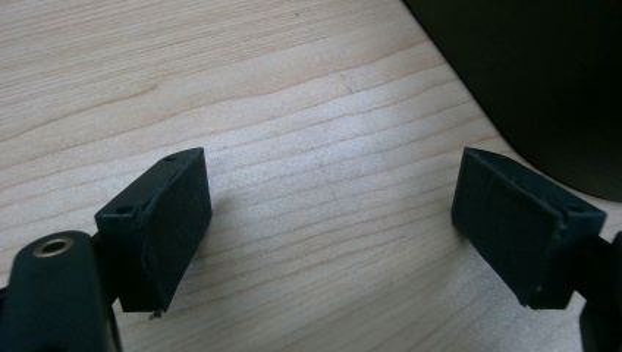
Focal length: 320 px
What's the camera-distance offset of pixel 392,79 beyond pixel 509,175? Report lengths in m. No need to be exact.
0.05 metres
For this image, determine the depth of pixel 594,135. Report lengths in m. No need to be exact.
0.09 metres
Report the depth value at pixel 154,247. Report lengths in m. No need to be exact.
0.06 metres
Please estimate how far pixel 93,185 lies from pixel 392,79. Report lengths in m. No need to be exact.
0.11 metres
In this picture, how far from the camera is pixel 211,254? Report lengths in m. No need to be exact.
0.10 metres
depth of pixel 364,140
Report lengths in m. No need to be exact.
0.11 metres
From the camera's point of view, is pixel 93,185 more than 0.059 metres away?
yes
